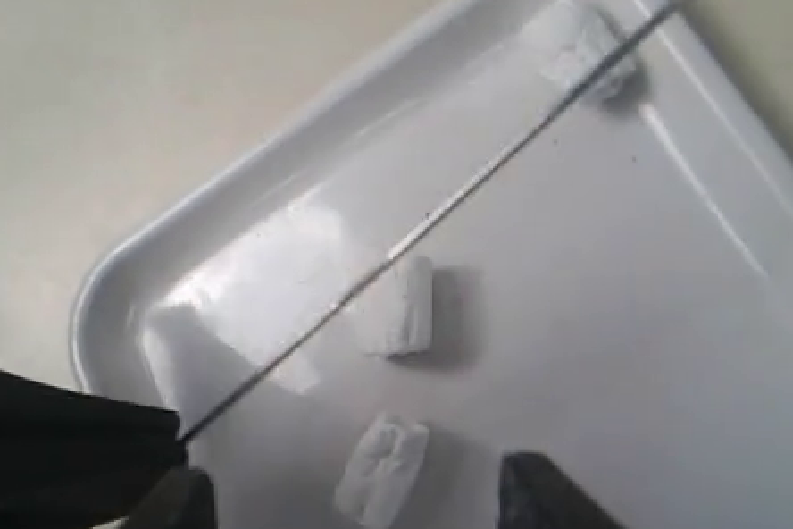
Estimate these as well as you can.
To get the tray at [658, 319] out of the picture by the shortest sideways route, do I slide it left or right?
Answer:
right
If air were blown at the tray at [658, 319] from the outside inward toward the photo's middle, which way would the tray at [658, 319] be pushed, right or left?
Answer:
left
